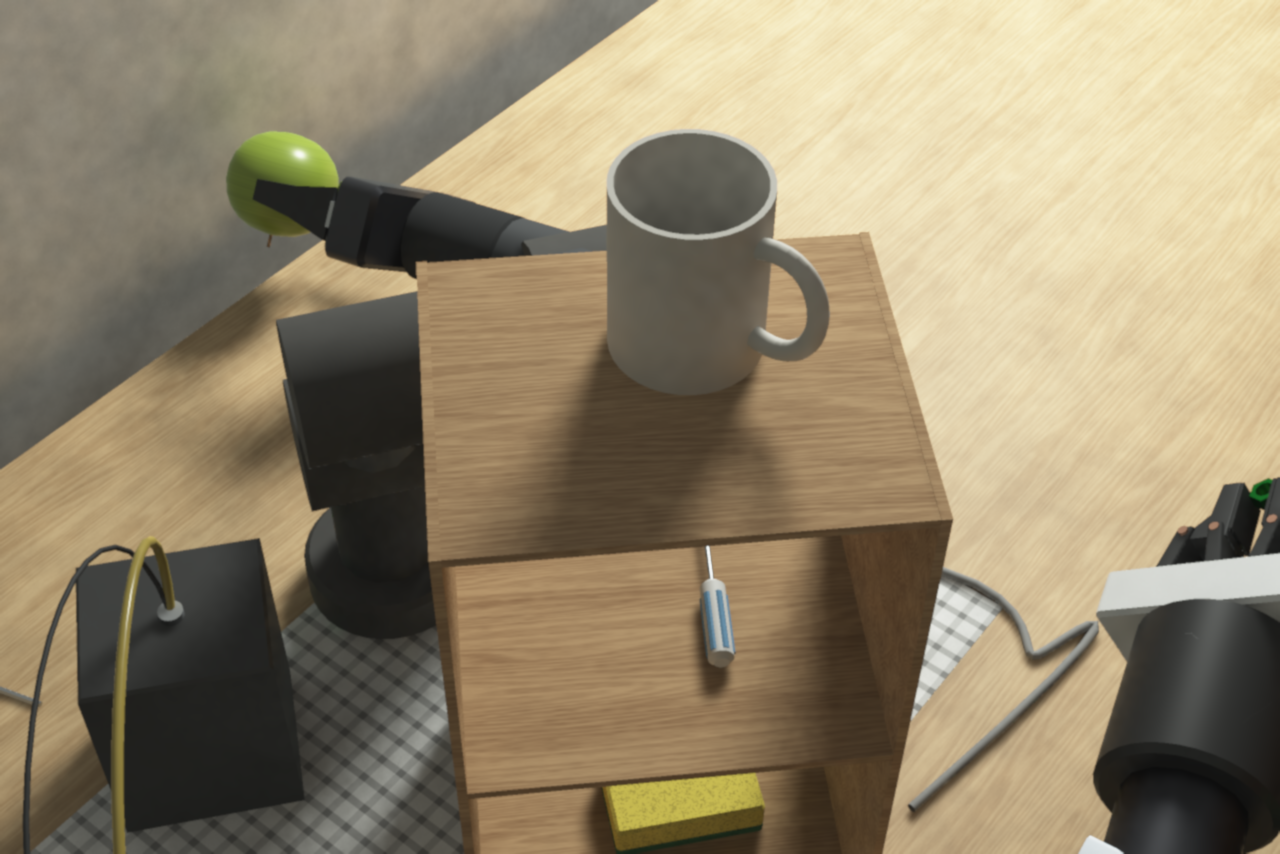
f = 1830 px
Operator: What's farther from the viewpoint: the mug at <703, 283> or the screwdriver at <716, 618>?
Robot: The screwdriver.
Operator: Is the point at <438, 686> or the point at <1254, 486> the nearer one?
Robot: The point at <1254, 486>.
Operator: how far behind the point at <282, 679>, depth-wise, is the point at <1271, 89>?
Robot: Approx. 532 millimetres.
Operator: How far is the point at <418, 498> from where the picture was taken?
Robot: Approx. 1156 millimetres.
Operator: From the camera's point of view, which is nearer: the point at <79, 605> or the point at <454, 648>?
Robot: The point at <454, 648>.
Operator: Estimate the true distance between the point at <418, 498> and the screwdriver at <716, 618>.
Robot: Approx. 269 millimetres.
